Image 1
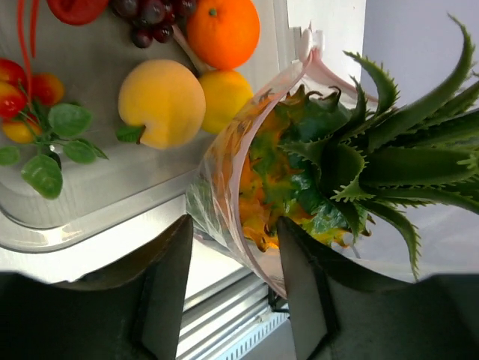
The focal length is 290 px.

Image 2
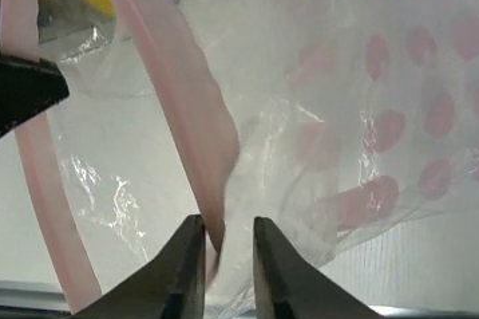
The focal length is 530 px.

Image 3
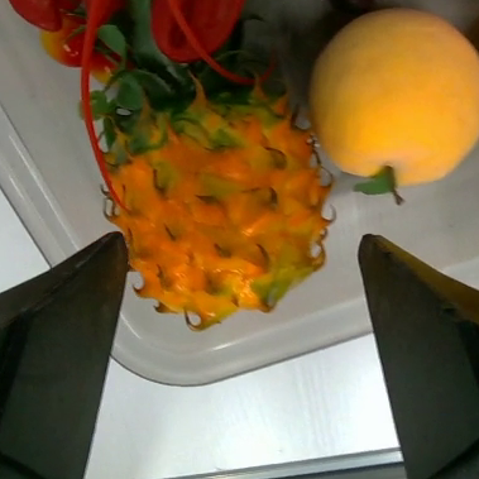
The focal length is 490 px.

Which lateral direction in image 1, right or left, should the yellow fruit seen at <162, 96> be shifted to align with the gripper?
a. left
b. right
b. right
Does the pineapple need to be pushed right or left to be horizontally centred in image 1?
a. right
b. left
b. left
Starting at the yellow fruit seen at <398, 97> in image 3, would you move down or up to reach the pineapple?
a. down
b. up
a. down
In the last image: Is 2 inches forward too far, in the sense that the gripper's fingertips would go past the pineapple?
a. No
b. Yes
b. Yes
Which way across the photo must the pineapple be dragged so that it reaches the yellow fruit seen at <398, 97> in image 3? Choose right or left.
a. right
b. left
a. right
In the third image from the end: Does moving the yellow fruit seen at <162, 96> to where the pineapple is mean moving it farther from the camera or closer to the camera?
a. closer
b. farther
a. closer
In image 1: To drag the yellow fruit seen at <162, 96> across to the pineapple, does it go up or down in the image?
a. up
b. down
b. down
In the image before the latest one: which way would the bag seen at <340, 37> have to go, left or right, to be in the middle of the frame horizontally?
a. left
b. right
a. left
